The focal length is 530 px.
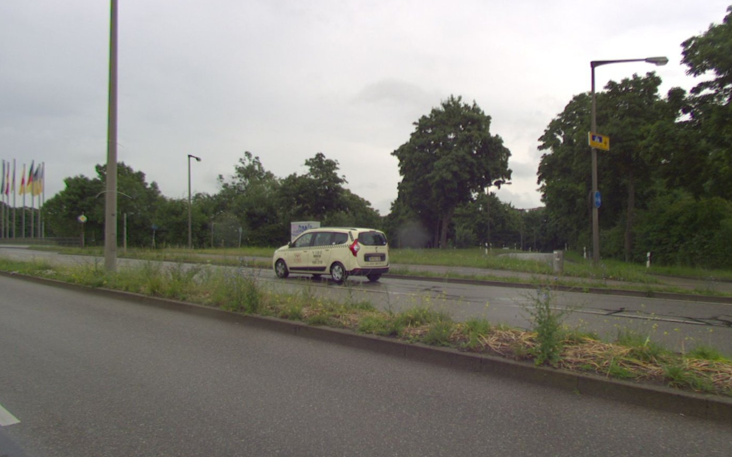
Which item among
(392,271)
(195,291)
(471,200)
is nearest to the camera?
(195,291)

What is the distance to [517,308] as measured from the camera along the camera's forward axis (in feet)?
34.4

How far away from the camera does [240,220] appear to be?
59325mm

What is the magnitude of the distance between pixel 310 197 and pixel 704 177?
112ft

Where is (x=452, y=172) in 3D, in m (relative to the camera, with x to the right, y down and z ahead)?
(6.97, -4.32, 41.62)

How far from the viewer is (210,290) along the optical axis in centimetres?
1145

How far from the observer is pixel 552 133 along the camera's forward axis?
45.3 meters

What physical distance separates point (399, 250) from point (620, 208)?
32416mm

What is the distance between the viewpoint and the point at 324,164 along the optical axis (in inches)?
2124

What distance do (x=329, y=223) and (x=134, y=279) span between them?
45896 mm

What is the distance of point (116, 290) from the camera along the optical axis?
12.3m

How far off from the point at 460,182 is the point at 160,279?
3377cm

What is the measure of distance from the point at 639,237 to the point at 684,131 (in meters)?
10.3

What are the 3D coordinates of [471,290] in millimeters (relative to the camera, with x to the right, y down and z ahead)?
(3014, 1708, 14744)

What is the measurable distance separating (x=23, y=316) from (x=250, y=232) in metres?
48.9

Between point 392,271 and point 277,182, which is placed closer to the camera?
point 392,271

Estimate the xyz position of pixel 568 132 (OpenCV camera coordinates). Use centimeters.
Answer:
(1697, -783, 4287)

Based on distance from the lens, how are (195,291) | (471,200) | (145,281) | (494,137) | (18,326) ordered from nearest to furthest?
(18,326) < (195,291) < (145,281) < (494,137) < (471,200)

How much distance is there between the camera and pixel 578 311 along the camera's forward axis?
9660 millimetres

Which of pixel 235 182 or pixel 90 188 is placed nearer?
pixel 90 188

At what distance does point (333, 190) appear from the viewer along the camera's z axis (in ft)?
172

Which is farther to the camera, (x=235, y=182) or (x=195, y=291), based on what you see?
(x=235, y=182)

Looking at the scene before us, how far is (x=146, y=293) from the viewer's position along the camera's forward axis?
37.4ft
